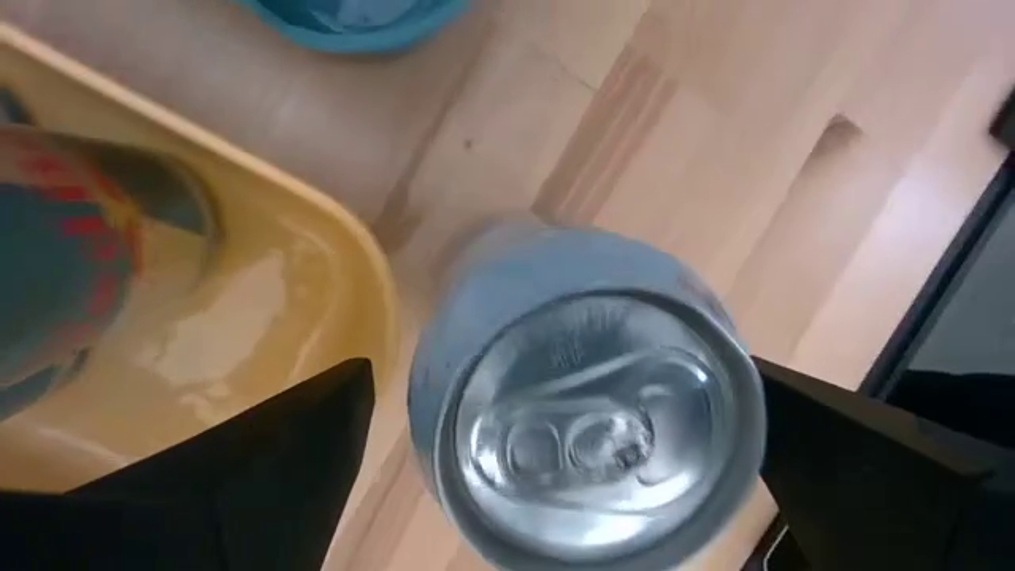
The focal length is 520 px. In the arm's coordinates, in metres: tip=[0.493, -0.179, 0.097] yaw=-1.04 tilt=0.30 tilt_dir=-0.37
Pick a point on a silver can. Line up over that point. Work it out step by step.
Silver can: pixel (587, 403)
Going straight down, the gripper lands at: (559, 379)
Gap right in the image ~ -0.004 m
Gap up in the image ~ 0.005 m (measured in the arm's xy plane; from this camera angle, the point appears below the landing spot)
Image right, in the arm's axes = (cos(yaw), sin(yaw)) = (cos(-1.04), sin(-1.04)) = (0.506, -0.862)
Image up, in the arm's axes = (-sin(yaw), cos(yaw)) = (0.862, 0.506)
Move = gap right * image right + gap up * image up = -0.004 * (0.506, -0.862) + 0.005 * (0.862, 0.506) = (0.002, 0.006) m
Goal = tip + move = (0.493, -0.179) + (0.002, 0.006) = (0.495, -0.173) m
Distance to move = sqrt(0.002**2 + 0.006**2) = 0.006 m
Lined up before the move (within 0.02 m)? 0.006 < 0.02, so yes
